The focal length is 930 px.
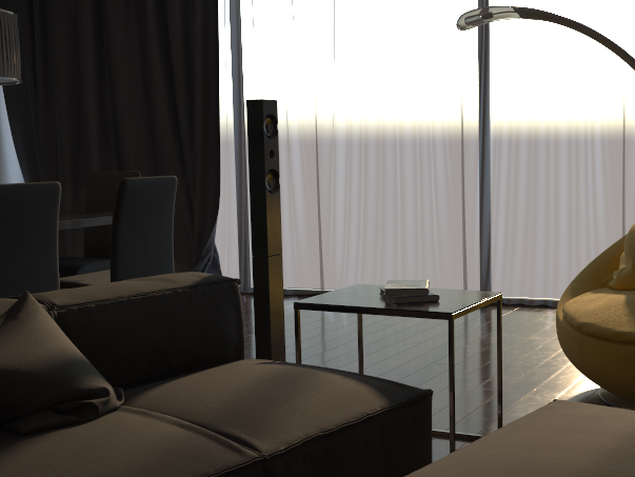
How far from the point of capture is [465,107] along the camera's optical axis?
6.21 m

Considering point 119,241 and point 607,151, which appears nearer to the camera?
point 119,241

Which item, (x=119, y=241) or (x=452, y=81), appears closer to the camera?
(x=119, y=241)

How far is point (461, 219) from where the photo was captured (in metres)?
6.30

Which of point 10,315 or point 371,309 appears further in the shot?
point 371,309

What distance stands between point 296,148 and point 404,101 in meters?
0.91

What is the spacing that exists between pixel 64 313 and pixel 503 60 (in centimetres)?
408

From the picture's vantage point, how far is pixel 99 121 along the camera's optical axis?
726 centimetres

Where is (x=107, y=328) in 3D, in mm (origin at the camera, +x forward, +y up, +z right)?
(2805, -259, -595)

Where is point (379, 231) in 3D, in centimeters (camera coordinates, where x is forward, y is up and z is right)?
(659, 5, 44)

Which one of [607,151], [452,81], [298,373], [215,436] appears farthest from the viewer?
[452,81]

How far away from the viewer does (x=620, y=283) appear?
161 inches

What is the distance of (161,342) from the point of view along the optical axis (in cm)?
293

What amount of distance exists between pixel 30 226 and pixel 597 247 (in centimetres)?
355

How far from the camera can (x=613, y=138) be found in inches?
228

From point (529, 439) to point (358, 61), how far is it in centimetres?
480

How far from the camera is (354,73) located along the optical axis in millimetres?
6553

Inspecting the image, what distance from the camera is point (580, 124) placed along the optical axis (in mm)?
5879

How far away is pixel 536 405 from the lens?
12.5 ft

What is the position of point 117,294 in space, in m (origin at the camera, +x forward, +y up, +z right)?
(2.91, -0.17, -0.59)

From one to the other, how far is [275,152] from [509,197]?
9.83ft

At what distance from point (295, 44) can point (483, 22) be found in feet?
8.06

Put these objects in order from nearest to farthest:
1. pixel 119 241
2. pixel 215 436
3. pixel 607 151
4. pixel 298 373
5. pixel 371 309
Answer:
pixel 215 436 < pixel 298 373 < pixel 371 309 < pixel 119 241 < pixel 607 151
